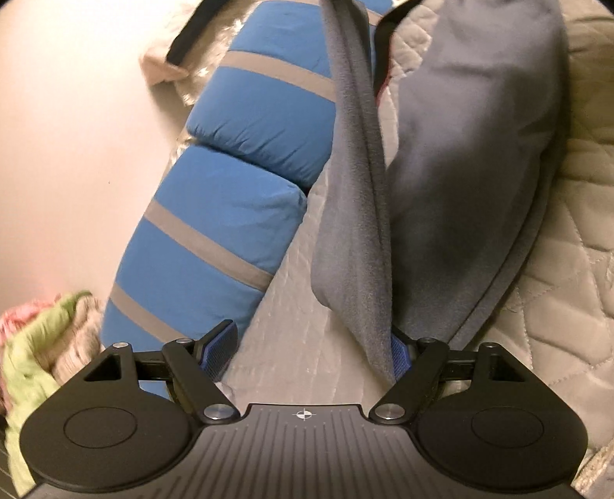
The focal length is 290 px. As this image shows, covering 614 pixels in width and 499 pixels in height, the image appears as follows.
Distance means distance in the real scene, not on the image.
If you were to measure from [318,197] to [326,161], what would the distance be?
87 millimetres

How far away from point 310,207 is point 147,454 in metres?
0.51

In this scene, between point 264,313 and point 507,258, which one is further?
point 264,313

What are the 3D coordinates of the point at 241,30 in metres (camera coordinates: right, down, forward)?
(-0.150, -0.508, 0.518)

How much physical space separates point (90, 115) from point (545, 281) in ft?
3.75

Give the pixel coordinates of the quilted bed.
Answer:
(578, 269)

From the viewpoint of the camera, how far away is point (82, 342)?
563mm

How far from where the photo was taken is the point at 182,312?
0.55m

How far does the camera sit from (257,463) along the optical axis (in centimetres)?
4.3

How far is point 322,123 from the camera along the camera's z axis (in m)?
0.52

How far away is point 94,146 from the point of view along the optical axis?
73.9 centimetres

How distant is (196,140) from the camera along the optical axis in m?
0.62

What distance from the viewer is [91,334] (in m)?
0.62

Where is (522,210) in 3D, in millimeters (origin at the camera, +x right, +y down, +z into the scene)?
(122, -23, 130)

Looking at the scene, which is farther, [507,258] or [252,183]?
[252,183]

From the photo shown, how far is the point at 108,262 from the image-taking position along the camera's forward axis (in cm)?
86.4

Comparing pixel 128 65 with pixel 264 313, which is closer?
pixel 264 313

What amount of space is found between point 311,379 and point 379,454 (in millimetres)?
269

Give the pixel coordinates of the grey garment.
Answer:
[473, 161]
